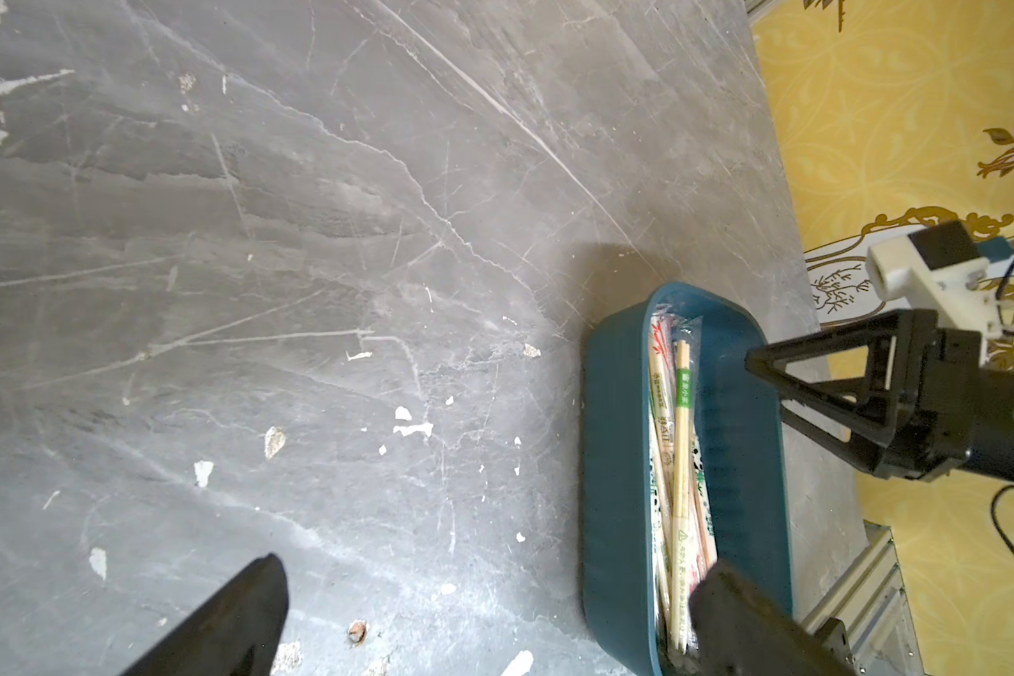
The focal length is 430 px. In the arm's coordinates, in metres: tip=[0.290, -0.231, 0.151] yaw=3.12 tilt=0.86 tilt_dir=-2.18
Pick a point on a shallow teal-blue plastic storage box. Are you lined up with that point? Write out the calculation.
Shallow teal-blue plastic storage box: pixel (735, 402)
Where the gripper would land if it went straight down: (325, 508)
Error right in the picture ≈ 0.303 m
Error up in the picture ≈ 0.059 m
Picture right, in the arm's axes = (cos(yaw), sin(yaw)) = (cos(3.12), sin(3.12)) = (-1.000, 0.022)
Picture up, in the arm's axes = (-sin(yaw), cos(yaw)) = (-0.022, -1.000)
Move = error right * picture right + error up * picture up = 0.303 * (-1.000, 0.022) + 0.059 * (-0.022, -1.000) = (-0.304, -0.052) m
New position = tip + move = (0.290, -0.231) + (-0.304, -0.052) = (-0.014, -0.283) m
Distance to move = sqrt((-0.304)^2 + (-0.052)^2) = 0.308 m
Lined up (within 0.02 m)? 0.308 >= 0.02, so no
